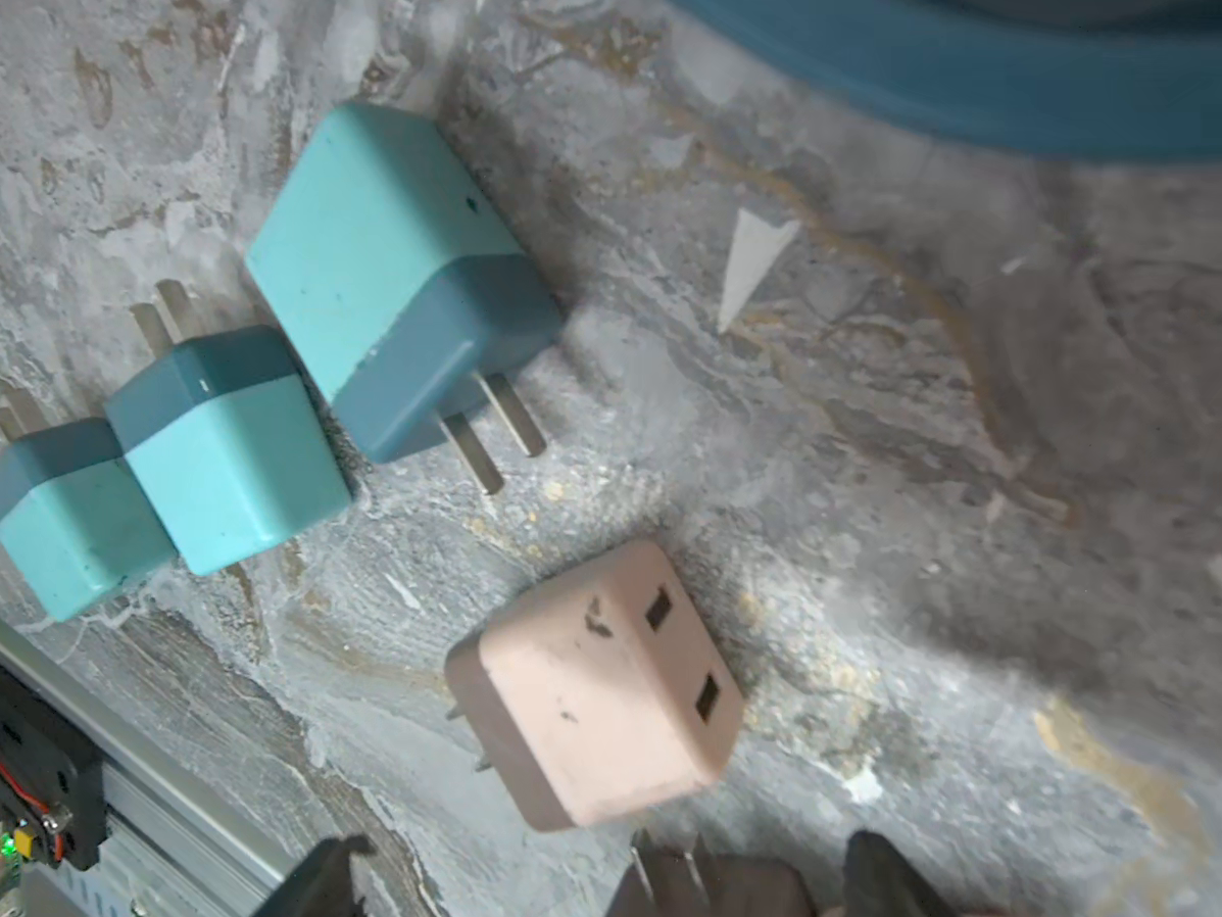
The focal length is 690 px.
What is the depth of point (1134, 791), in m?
0.113
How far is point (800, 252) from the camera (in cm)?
11.0
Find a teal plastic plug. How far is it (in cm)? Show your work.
Pixel: (396, 277)
Endpoints: (311, 374), (509, 232)
Size in the image = √((509 − 311)² + (374 − 232)²) = 244 px
Real size ≈ 4.3 cm
Depth = focal length × real size / size in the image = 690 × 4.3 / 244 = 12.2 cm
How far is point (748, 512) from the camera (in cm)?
12.7
